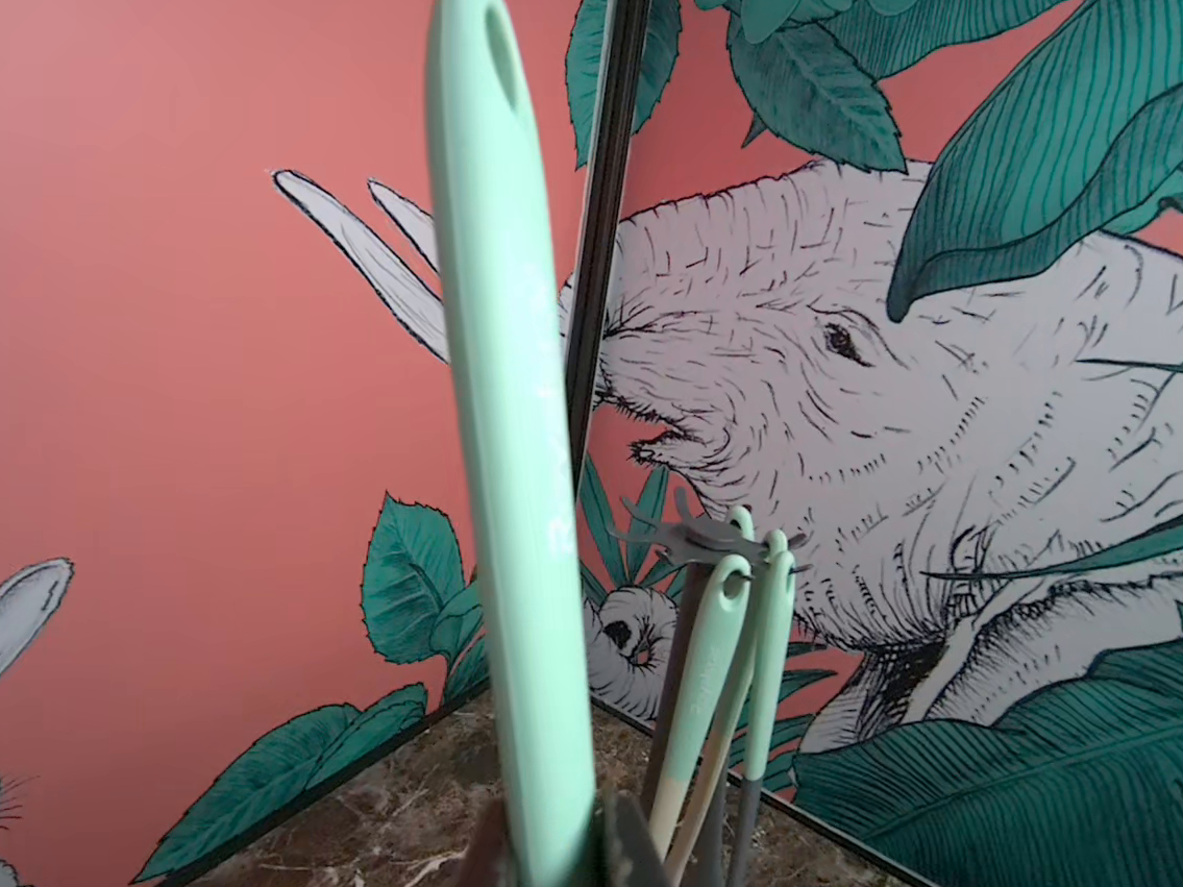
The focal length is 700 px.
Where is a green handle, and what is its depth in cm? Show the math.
Location: (507, 373)
Edge pixels: (475, 529), (573, 518)
Apparent size = sqrt((573 - 475)^2 + (529 - 518)^2) = 99 px
Real size ≈ 1.2 cm
Depth = focal length * real size / apparent size = 700 * 1.2 / 99 = 8.5 cm
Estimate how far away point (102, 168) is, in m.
0.463
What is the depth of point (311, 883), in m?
0.602
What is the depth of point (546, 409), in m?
0.081
